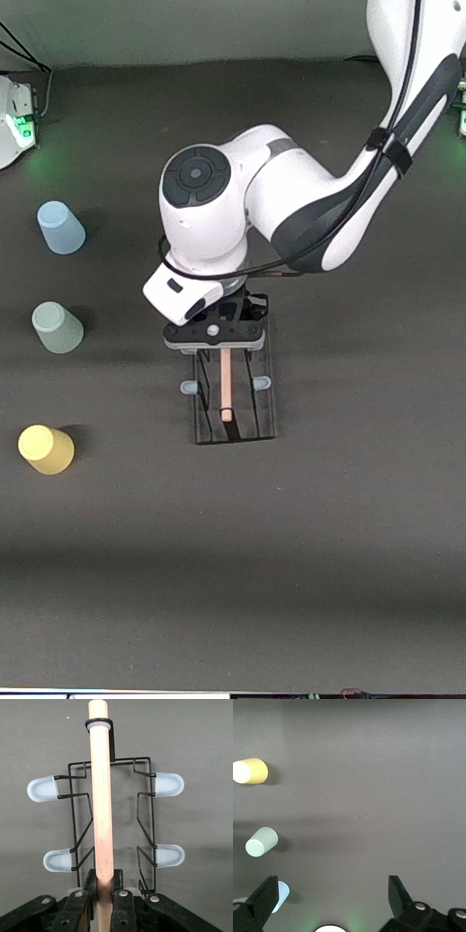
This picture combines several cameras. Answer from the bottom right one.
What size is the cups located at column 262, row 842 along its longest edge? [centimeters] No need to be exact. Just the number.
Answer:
10
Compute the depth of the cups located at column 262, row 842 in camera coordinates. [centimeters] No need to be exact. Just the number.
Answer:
54
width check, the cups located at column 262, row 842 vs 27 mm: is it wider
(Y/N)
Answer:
Y
